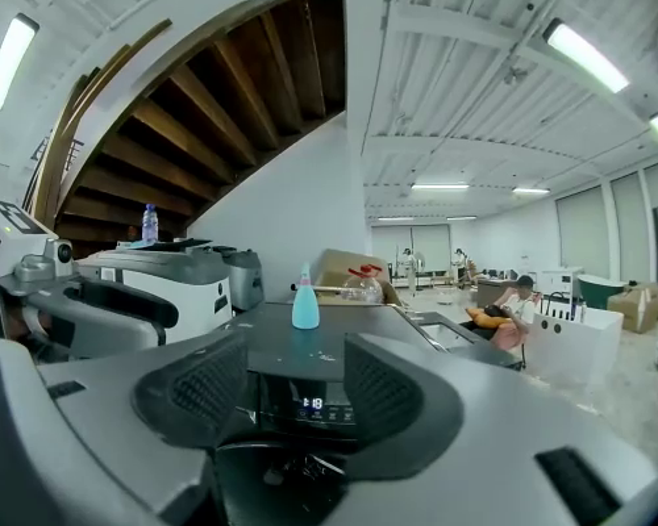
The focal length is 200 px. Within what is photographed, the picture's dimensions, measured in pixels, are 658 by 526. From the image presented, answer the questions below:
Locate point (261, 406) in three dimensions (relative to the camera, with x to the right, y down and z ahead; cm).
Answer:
(-12.4, 29.1, 34.3)

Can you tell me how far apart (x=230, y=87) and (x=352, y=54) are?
2.835 feet

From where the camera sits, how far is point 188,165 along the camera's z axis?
1.232m

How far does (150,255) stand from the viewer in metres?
0.558

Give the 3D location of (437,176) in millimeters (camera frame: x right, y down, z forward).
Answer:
(2323, -1725, 3732)

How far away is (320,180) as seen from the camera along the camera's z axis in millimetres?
1825

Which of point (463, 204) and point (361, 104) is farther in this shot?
point (463, 204)

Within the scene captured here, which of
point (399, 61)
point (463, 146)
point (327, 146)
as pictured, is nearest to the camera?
point (399, 61)

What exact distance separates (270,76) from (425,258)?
6.004 meters

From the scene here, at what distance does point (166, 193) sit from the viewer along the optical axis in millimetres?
1310

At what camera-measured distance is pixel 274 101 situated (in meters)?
1.214

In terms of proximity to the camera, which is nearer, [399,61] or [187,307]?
[187,307]

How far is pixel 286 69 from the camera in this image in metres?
0.973

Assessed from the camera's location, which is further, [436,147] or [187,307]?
[436,147]

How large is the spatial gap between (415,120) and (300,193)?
176.1cm

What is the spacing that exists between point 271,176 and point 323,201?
56.9cm

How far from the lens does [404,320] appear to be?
0.666 m

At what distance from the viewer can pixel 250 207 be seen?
70.23 inches

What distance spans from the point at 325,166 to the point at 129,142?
1638 millimetres

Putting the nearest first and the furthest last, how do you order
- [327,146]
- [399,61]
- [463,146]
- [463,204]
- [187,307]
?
1. [187,307]
2. [399,61]
3. [327,146]
4. [463,146]
5. [463,204]

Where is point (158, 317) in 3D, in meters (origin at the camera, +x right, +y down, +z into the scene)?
(-0.156, 0.057, 0.145)

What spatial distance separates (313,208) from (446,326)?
1507 mm

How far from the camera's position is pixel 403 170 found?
3.539 m
